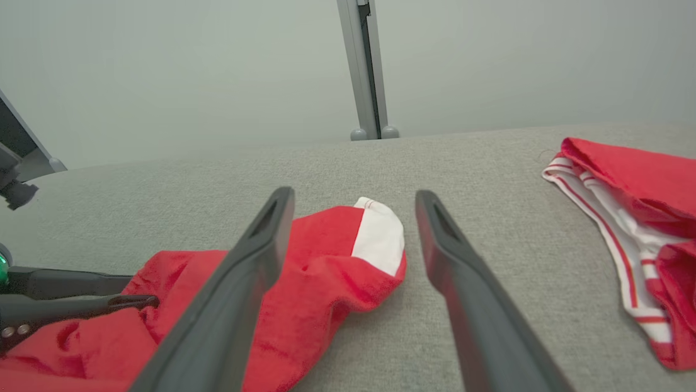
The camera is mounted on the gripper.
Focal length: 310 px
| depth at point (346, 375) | 17.1 centimeters |
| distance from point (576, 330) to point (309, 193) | 23.3 centimeters |
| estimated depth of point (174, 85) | 71.6 centimeters |
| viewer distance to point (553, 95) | 57.9 centimeters |
